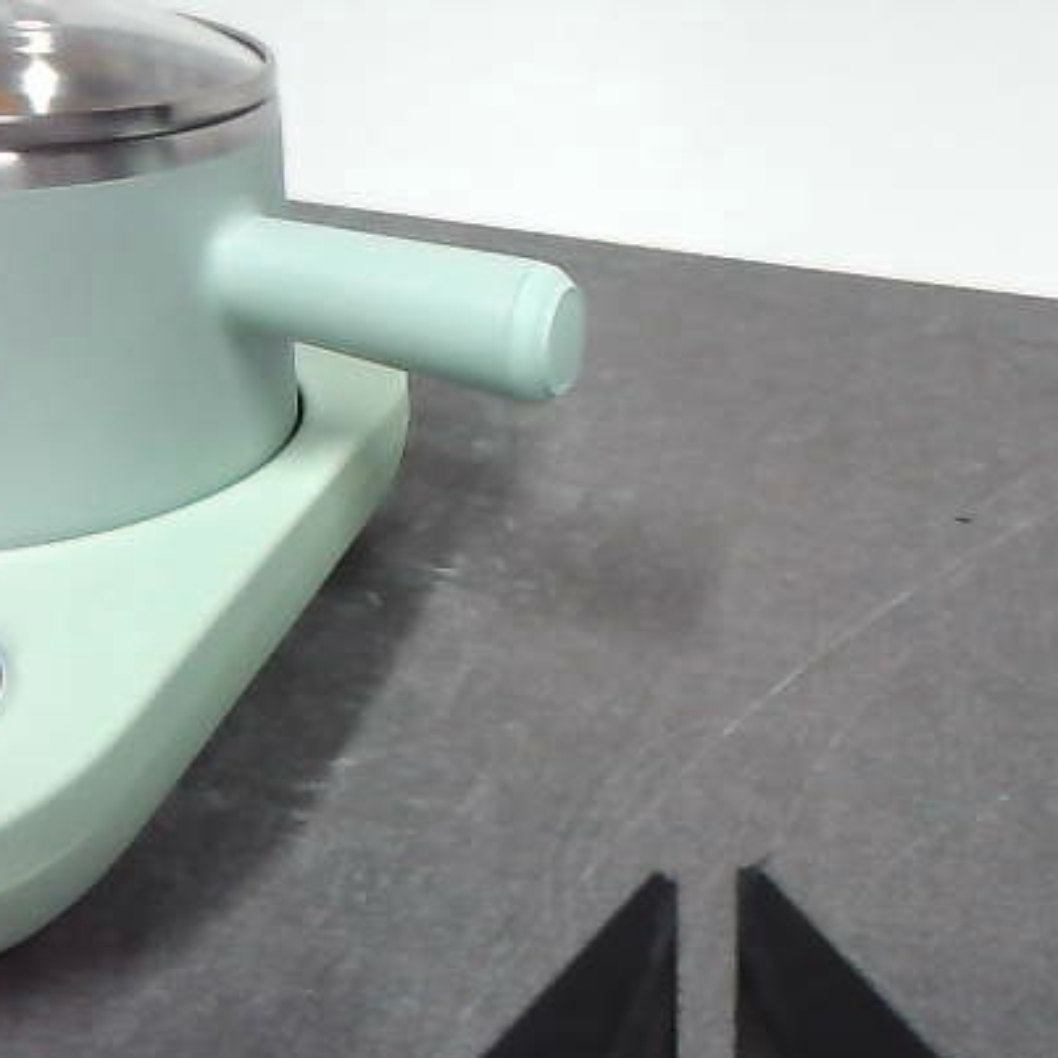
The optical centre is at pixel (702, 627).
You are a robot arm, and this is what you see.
Where is the handle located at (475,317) located with respect to the camera? Answer as x, y, z in metres, with axes x right, y down, z forward.
=> (-0.050, -0.069, 0.262)
